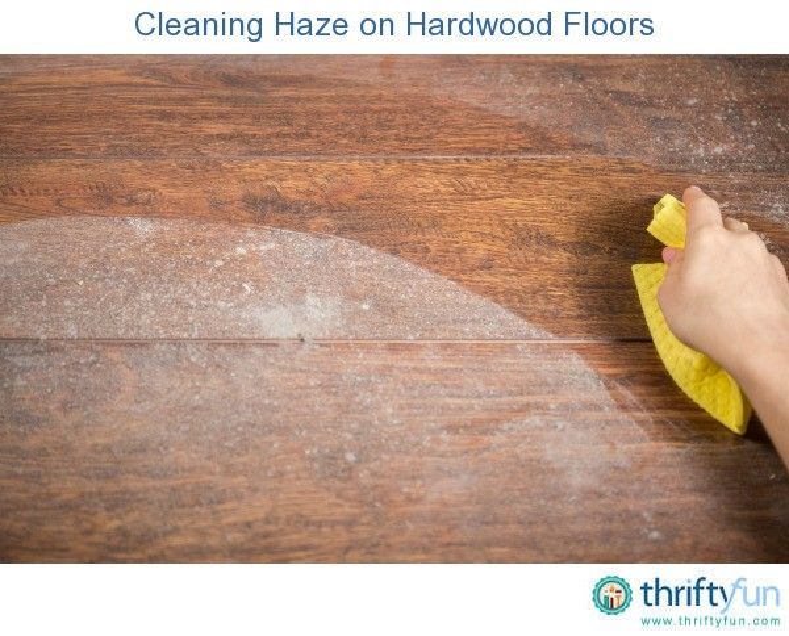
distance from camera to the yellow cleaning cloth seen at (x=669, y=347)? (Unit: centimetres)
Somewhere near 98.7 centimetres.
